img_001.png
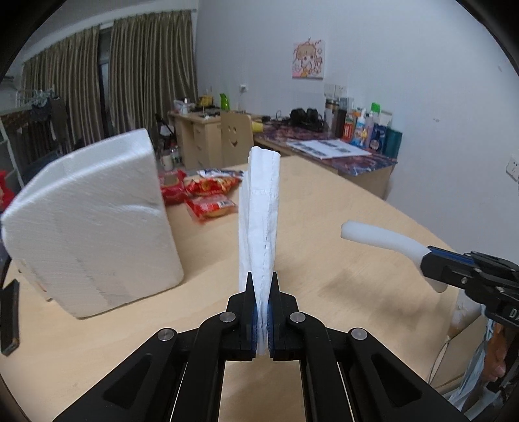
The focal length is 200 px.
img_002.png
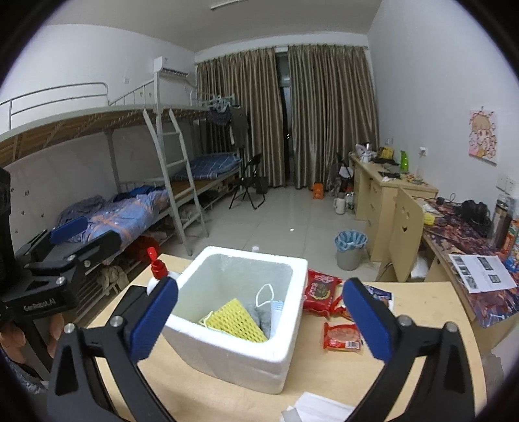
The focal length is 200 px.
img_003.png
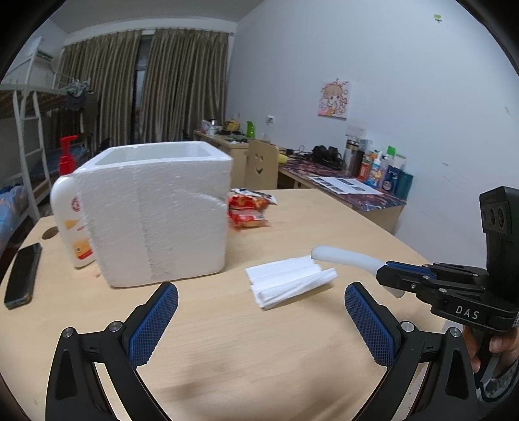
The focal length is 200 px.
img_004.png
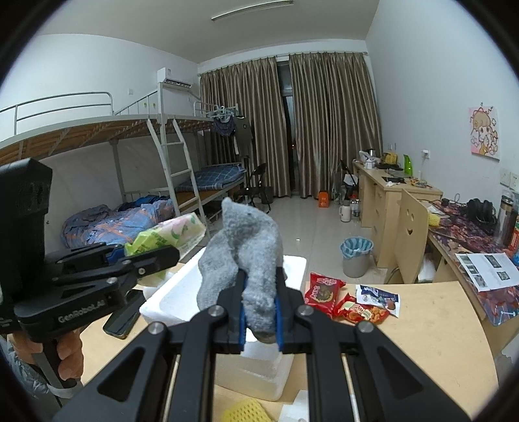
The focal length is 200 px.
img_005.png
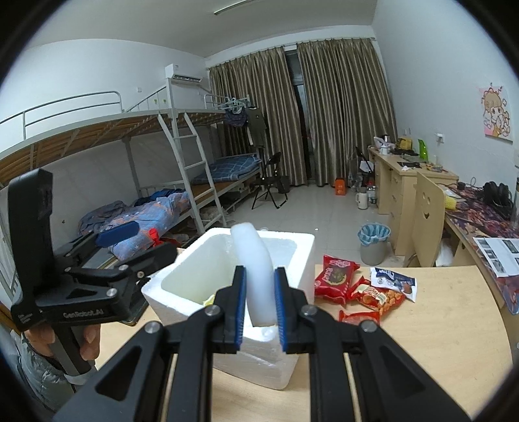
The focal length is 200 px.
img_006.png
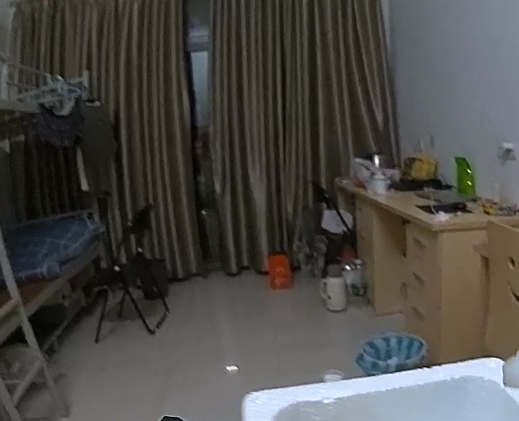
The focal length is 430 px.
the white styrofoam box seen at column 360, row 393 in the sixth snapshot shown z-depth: 24.1cm
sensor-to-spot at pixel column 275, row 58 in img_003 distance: 167.0cm
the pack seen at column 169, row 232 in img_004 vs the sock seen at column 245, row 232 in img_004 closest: the sock
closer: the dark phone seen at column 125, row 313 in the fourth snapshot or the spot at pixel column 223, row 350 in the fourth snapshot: the spot at pixel column 223, row 350 in the fourth snapshot
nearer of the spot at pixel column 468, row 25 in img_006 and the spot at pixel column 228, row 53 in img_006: the spot at pixel column 468, row 25 in img_006
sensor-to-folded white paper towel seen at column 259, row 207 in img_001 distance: 11.5cm
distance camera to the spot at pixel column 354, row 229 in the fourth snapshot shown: 226.3cm
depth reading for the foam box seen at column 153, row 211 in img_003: 18.7cm
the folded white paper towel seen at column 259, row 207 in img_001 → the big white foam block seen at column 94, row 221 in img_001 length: 13.8cm
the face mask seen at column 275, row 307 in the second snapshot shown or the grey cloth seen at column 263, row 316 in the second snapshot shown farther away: the grey cloth
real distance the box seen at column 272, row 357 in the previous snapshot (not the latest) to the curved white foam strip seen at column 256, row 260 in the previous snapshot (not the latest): 10.3cm
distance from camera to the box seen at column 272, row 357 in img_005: 15.1cm
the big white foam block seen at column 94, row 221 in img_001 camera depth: 12.3cm
